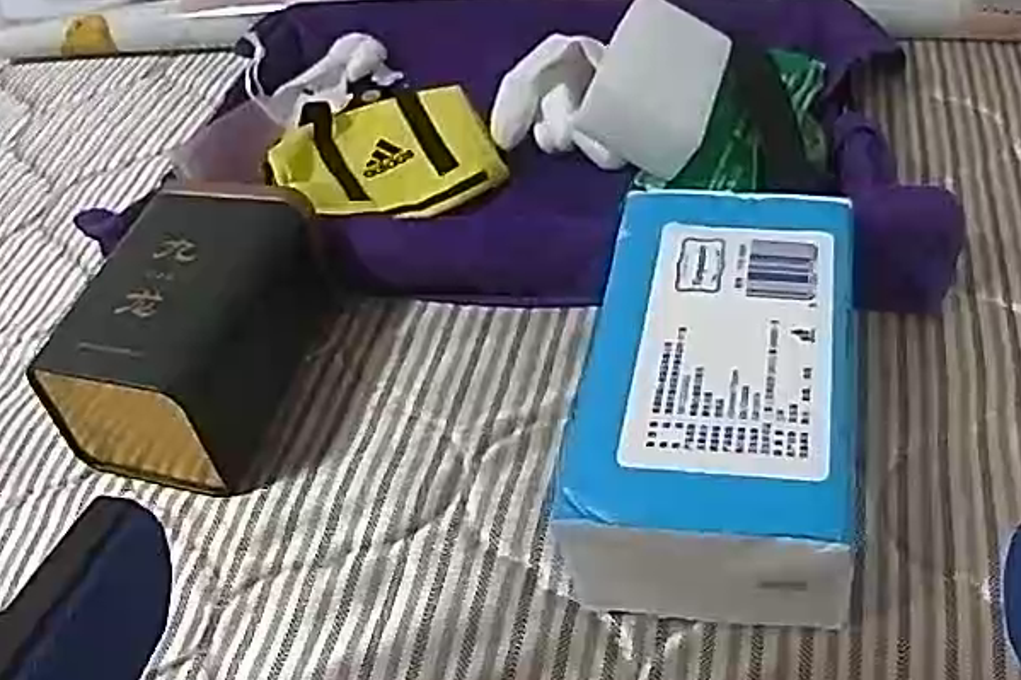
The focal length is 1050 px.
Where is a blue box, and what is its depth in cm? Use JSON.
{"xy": [723, 404], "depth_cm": 32.4}
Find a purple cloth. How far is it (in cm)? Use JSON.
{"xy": [501, 251], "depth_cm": 43.9}
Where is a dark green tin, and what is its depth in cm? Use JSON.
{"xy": [186, 345], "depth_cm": 36.5}
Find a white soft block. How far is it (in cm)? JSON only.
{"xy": [655, 80], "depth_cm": 45.3}
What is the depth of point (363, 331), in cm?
45.3
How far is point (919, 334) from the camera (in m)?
0.418
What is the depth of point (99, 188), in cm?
56.2
